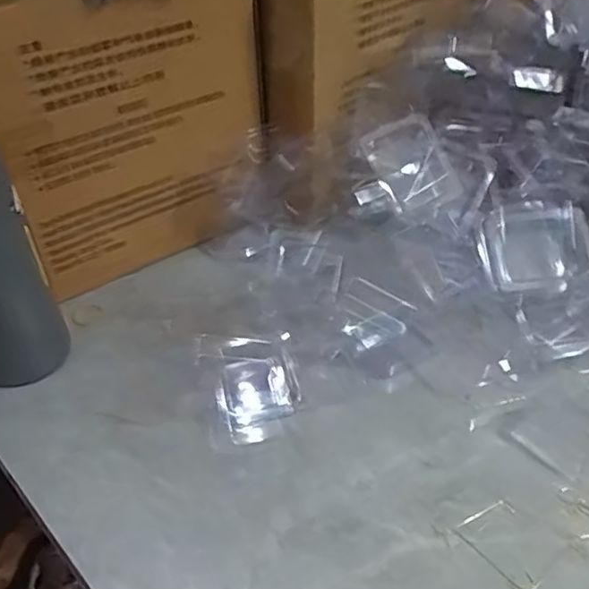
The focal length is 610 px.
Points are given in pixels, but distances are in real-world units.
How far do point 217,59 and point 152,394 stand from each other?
0.329 metres

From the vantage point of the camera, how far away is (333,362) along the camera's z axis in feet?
1.825

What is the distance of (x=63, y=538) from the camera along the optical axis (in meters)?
0.421

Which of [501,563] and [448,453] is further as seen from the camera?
[448,453]

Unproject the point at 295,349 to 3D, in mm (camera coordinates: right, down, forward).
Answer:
(1, 52, 563)

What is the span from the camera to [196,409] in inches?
19.92

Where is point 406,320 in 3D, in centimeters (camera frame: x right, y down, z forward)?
(10.8, 2.5, 58.5)

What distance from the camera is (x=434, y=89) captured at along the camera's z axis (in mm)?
690

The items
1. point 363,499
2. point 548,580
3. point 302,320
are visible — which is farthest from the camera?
point 302,320

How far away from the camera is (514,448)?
0.482 metres

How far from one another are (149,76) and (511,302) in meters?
0.393

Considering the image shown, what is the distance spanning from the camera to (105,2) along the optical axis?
522 mm

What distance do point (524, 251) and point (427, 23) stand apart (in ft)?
0.985

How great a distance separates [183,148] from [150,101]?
2.28 inches

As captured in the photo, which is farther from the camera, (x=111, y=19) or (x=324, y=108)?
(x=324, y=108)

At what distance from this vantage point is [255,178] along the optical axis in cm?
67.3

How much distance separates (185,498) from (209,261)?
0.306 m

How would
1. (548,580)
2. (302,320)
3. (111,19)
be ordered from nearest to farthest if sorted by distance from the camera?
(548,580), (111,19), (302,320)

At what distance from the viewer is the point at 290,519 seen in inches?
17.06

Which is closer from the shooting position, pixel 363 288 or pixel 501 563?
pixel 501 563

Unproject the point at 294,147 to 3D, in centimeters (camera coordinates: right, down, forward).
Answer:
(0.0, -15.3, 65.6)

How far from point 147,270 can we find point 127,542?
1.086 feet

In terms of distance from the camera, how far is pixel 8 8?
1.552 feet
